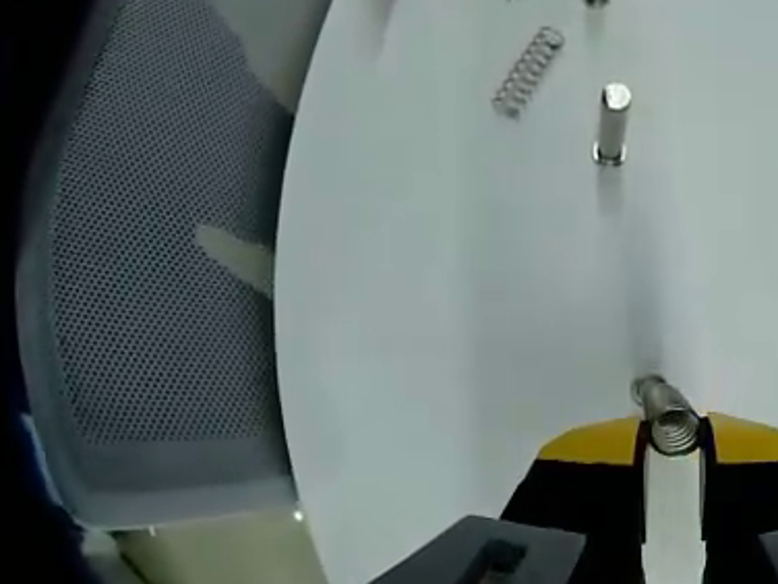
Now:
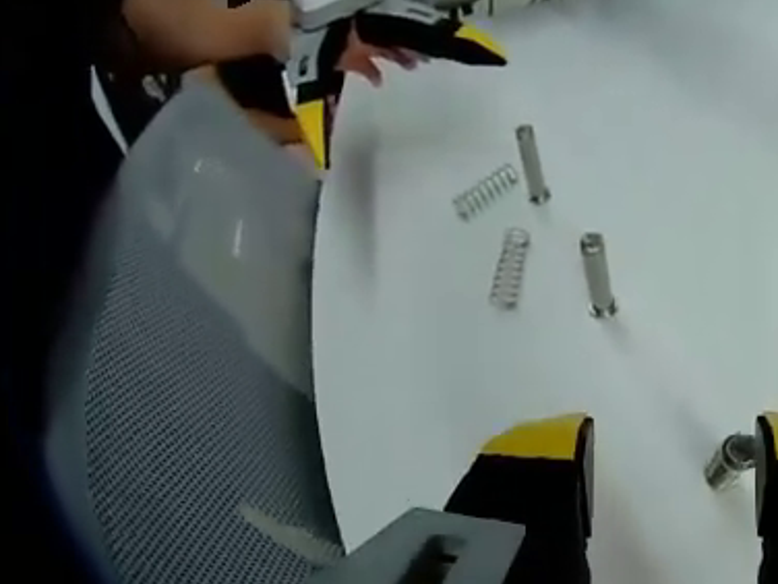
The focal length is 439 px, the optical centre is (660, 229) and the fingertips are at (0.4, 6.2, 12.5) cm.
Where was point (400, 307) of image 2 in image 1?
[398, 79]
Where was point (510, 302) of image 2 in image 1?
[514, 108]
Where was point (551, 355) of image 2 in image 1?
[533, 187]
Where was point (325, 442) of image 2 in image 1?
[287, 190]
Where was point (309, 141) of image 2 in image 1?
out of view
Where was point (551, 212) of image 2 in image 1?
[602, 19]
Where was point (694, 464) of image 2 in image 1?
[629, 371]
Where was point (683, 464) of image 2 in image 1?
[619, 367]
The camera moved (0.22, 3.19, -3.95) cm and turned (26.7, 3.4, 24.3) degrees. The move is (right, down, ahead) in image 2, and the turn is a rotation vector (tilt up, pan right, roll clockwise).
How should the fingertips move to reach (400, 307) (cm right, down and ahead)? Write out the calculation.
Same point in image 1: (398, 79)
Lens distortion: too large to triangulate
Estimated depth ~ 24.2 cm
Right of the camera ~ -16.6 cm
Down from the camera ~ 5.0 cm
Offset = (right, down, depth) - fingertips = (-16.6, 5.0, 24.2) - (0.4, 6.2, 12.5) = (-17.0, -1.2, 11.7) cm
Is that point where the fingertips would close? no
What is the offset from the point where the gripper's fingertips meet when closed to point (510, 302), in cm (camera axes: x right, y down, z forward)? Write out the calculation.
Same point in image 1: (514, 108)
Lens distortion: too large to triangulate
Estimated depth ~ 24.9 cm
Right of the camera ~ -8.9 cm
Down from the camera ~ 4.3 cm
Offset = (right, down, depth) - fingertips = (-8.9, 4.3, 24.9) - (0.4, 6.2, 12.5) = (-9.3, -1.9, 12.4) cm
Is that point where the fingertips would close? no
